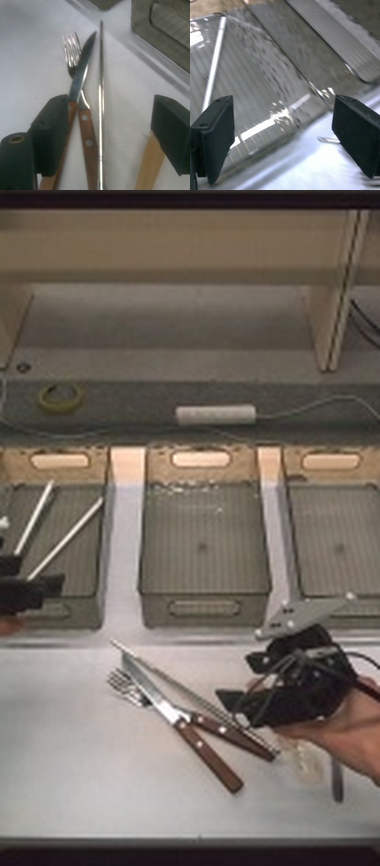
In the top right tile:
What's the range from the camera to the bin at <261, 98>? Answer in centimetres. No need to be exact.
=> Roughly 23 centimetres from the viewpoint.
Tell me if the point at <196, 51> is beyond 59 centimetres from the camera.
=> nope
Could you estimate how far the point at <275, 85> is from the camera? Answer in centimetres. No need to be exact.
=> I'd say 25 centimetres.
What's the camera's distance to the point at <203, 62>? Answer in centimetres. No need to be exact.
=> The depth is 24 centimetres.
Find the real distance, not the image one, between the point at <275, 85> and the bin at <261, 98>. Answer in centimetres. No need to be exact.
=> Somewhere around 3 centimetres.
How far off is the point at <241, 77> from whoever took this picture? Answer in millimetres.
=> It's roughly 240 millimetres from the lens.
